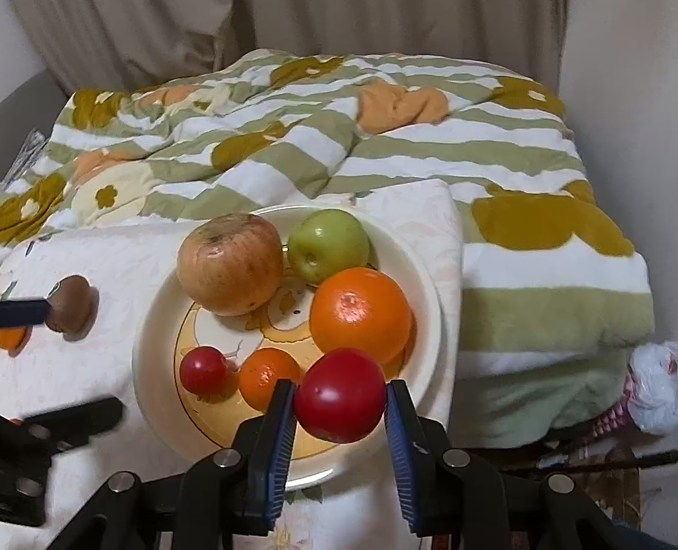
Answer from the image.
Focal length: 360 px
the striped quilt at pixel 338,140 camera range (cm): 67
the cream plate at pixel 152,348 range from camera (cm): 22
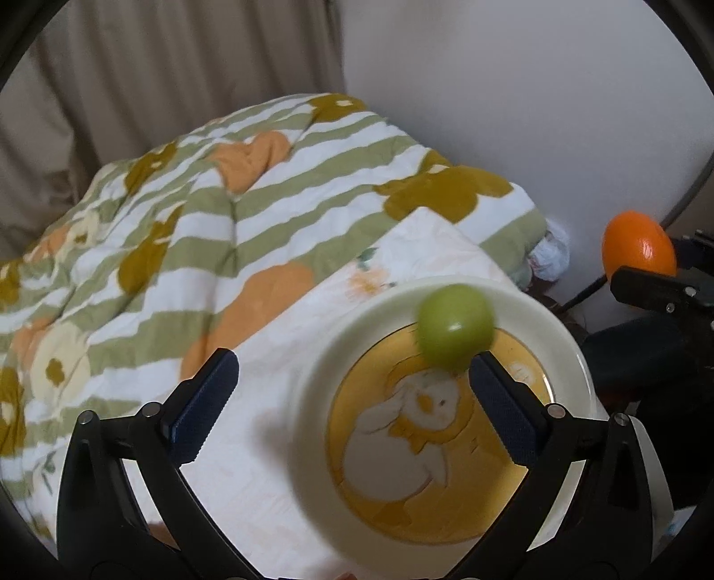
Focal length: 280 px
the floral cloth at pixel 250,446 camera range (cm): 15
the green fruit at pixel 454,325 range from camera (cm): 14
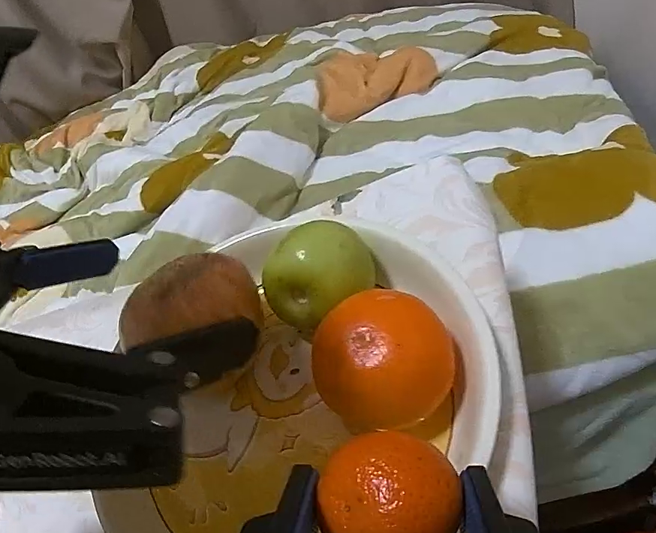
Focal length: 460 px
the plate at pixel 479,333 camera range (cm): 18
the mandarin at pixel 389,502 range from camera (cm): 9
